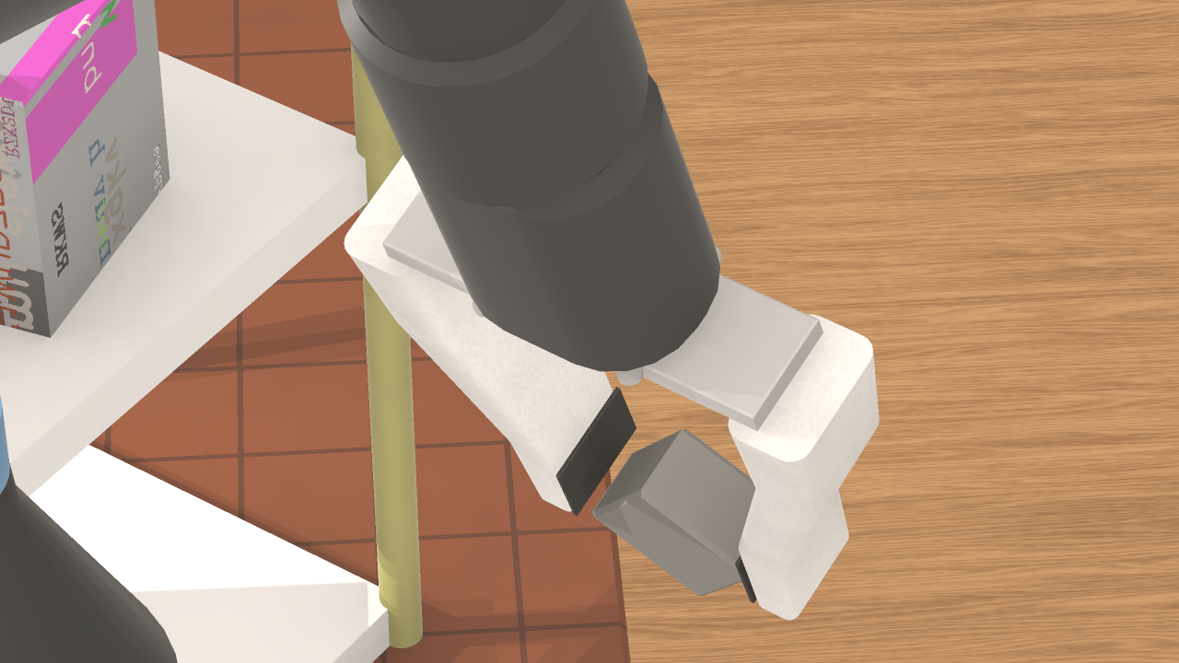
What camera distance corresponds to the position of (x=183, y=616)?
1.198 metres

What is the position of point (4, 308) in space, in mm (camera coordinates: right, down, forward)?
(-143, -5, 1040)

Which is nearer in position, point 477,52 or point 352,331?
point 477,52

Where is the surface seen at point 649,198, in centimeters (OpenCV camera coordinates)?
(1.1, -2.4, 76.9)

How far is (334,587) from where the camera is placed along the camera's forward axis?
1.206 m

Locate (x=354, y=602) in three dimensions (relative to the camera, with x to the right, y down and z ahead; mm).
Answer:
(-66, 76, 1202)

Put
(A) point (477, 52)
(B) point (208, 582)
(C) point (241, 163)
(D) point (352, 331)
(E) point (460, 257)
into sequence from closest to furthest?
(A) point (477, 52) < (E) point (460, 257) < (C) point (241, 163) < (B) point (208, 582) < (D) point (352, 331)

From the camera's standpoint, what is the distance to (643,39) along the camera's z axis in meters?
2.952

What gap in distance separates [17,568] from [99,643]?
27 mm

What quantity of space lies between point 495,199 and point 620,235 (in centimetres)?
2.8

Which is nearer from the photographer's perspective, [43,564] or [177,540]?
[43,564]

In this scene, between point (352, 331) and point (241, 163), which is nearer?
point (241, 163)

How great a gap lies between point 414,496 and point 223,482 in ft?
0.343

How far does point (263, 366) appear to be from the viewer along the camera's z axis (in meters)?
1.300

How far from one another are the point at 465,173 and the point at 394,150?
34.7 centimetres

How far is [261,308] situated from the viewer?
52.00 inches

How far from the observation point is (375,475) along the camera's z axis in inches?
46.01

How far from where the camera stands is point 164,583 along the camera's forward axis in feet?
3.963

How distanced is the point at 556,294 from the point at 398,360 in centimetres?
35.7

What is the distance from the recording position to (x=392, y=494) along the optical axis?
1.169 meters

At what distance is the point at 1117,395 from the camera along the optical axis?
266.9 centimetres

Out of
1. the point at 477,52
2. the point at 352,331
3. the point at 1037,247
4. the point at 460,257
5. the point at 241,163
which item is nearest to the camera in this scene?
the point at 477,52

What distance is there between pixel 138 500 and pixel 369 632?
8.6 centimetres
